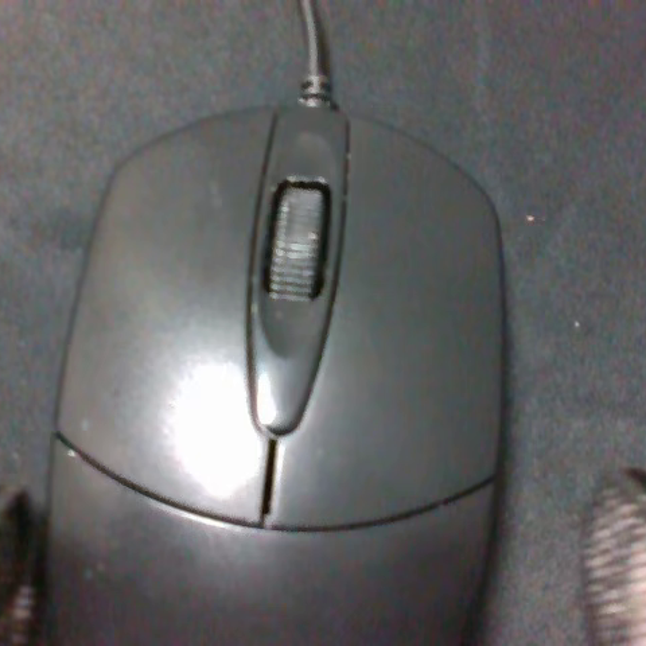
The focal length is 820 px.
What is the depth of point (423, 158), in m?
0.123
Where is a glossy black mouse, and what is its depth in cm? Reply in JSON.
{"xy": [276, 444], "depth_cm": 10.1}
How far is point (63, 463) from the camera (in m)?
0.104
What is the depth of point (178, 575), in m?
0.098
